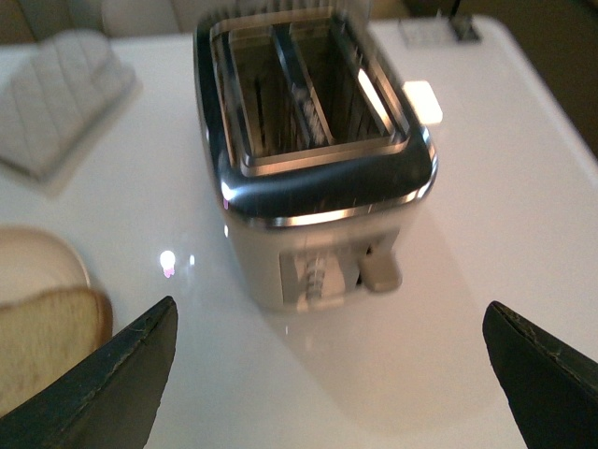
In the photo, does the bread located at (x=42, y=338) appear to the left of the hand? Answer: Yes.
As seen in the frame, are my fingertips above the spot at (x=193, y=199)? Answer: No.
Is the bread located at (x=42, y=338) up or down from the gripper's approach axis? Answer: Down.
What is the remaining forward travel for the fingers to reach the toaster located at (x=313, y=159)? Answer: 15.5 cm.
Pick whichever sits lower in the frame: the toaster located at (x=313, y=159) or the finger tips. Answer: The finger tips.
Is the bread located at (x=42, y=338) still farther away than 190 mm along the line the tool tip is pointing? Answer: No.
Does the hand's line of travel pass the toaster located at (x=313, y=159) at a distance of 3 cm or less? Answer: Yes.
